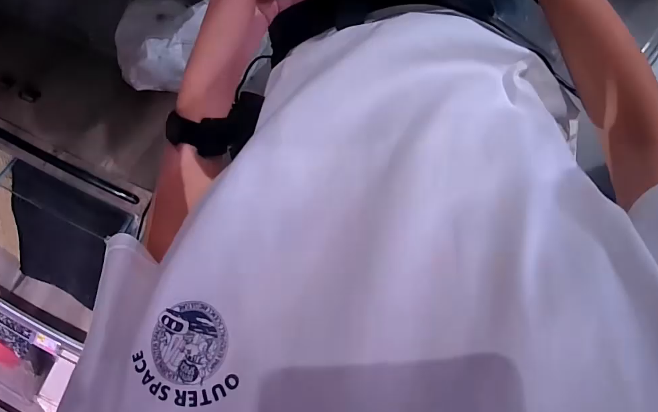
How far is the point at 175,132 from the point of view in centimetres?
34.6

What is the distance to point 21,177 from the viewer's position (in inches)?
34.42

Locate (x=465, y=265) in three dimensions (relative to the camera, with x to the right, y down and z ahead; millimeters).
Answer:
(68, 31, 198)

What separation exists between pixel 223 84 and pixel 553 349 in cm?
31.5

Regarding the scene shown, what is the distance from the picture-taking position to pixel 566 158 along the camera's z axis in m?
0.295

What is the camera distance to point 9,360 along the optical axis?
918 millimetres

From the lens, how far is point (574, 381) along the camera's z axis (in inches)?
5.77

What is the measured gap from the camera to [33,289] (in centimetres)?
110.2

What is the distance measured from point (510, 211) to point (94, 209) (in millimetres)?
994

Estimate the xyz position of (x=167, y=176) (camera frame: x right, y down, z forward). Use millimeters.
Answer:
(-147, -25, 355)

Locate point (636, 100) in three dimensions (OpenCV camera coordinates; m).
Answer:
(0.244, -0.076, 0.251)

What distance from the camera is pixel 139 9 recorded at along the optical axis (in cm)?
109.0

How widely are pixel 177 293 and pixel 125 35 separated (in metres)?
1.160

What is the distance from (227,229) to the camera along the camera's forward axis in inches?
9.30

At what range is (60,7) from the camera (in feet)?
3.733
